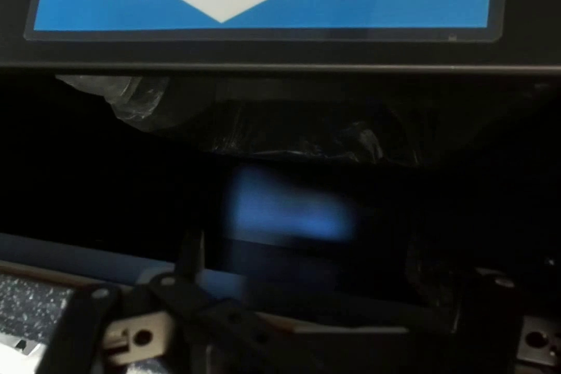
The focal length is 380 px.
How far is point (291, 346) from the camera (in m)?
0.080
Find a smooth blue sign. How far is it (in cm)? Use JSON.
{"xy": [63, 14], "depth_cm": 26.1}
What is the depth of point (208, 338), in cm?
8.9
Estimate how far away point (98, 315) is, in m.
0.097
